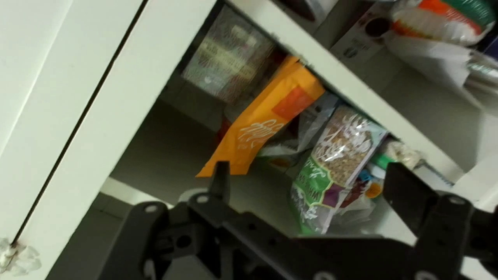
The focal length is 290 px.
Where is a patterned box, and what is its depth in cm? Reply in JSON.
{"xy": [229, 54], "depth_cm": 32.8}
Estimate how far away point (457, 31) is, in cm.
36.2
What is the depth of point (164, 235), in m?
0.105
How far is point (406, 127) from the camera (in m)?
0.333
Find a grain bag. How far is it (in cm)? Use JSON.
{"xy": [334, 155], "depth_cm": 38.3}
